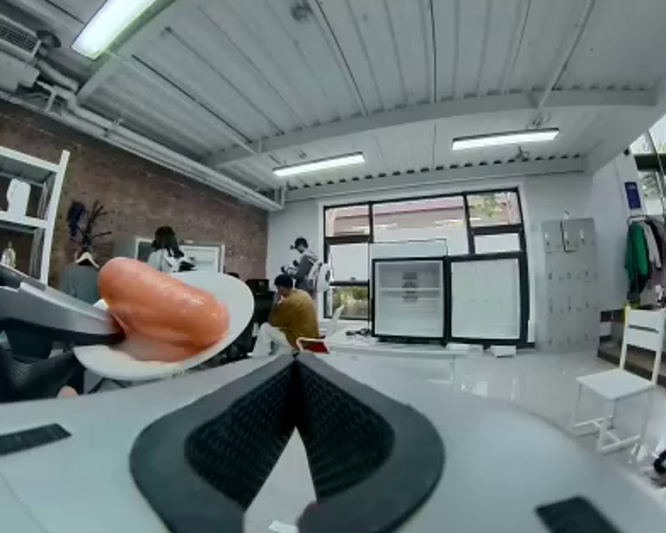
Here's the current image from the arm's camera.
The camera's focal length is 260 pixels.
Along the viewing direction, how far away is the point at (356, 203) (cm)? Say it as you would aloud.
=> four hundred seventy-six centimetres
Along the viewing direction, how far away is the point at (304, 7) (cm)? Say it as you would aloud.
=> one hundred twenty-two centimetres
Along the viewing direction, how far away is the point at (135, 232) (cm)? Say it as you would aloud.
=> two hundred thirty-nine centimetres
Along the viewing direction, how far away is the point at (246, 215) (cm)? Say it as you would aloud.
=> four hundred thirty-four centimetres
